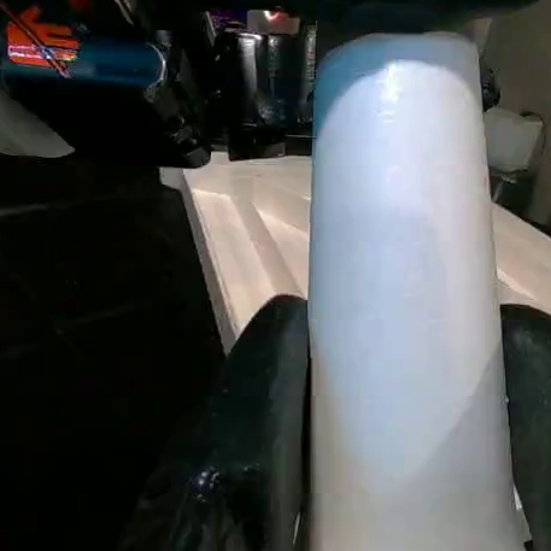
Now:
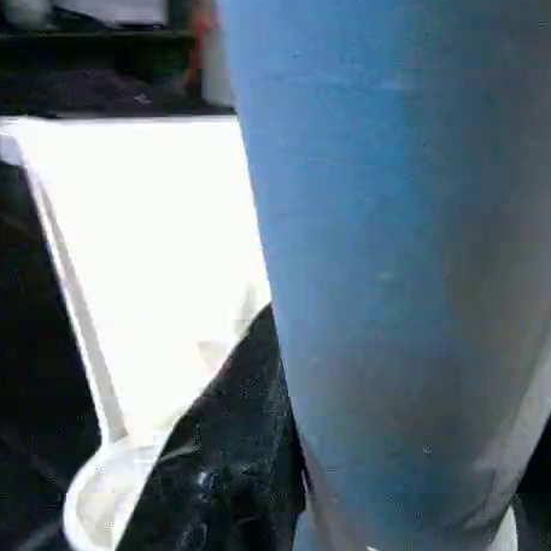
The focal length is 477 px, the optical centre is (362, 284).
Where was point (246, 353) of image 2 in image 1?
on the gripper
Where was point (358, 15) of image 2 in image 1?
out of view
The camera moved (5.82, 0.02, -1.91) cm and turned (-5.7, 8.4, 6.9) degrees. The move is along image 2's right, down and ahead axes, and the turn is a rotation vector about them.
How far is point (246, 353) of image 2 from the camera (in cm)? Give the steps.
In image 1: it moves with the camera, so can't triangulate
Depth: about 7.8 cm
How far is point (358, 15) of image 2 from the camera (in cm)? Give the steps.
In image 1: out of view, so can't triangulate
Depth: about 3.6 cm
